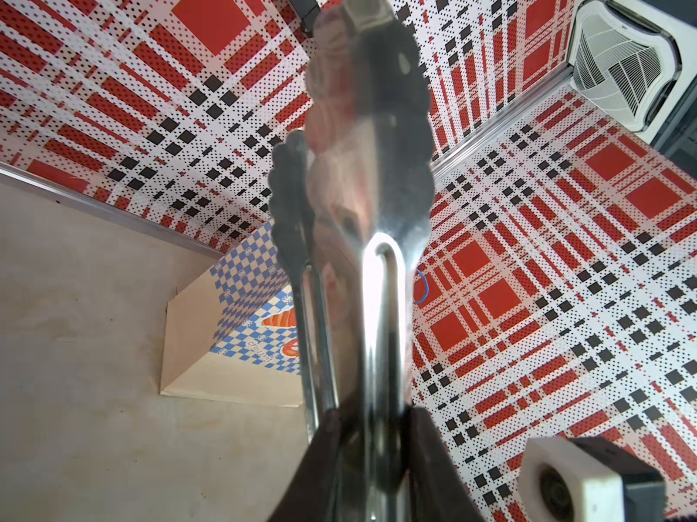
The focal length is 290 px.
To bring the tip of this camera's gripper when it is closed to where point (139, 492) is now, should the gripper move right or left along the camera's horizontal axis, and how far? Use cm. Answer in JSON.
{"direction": "left", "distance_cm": 23.9}

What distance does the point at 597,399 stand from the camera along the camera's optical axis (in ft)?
1.76

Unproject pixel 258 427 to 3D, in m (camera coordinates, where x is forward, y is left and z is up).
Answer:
(0.529, 0.153, -0.270)

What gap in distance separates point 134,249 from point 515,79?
2.860 ft

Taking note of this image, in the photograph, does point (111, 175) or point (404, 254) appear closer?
point (404, 254)

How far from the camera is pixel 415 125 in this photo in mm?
79

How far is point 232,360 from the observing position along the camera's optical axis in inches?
17.25

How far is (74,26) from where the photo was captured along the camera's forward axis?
0.39 meters

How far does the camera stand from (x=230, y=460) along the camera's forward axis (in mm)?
459

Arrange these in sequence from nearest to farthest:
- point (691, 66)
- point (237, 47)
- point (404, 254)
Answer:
point (404, 254), point (237, 47), point (691, 66)

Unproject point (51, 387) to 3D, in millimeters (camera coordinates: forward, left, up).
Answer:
(348, 316, -127)

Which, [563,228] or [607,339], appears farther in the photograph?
[563,228]

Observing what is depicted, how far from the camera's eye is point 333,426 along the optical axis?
8.2 cm

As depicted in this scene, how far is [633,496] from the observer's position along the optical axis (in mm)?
106

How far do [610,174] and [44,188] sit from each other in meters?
1.06

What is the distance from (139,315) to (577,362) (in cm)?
79.7

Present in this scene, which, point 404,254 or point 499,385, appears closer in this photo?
point 404,254

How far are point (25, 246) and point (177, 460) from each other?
31.5 cm

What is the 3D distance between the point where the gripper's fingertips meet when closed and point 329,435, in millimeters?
21

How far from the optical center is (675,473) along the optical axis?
46.0 centimetres

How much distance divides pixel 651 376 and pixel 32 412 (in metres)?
0.90

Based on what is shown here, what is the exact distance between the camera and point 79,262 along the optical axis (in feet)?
1.47

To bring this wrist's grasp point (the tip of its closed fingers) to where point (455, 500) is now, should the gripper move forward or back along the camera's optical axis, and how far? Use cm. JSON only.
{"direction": "back", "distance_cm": 3.7}

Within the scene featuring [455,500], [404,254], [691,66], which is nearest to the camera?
[455,500]

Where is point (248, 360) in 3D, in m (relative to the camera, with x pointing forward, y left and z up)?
(0.450, 0.144, -0.137)

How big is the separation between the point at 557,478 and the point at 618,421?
61.5 centimetres

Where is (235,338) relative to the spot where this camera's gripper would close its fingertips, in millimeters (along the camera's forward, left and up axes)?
(312, 156, -46)
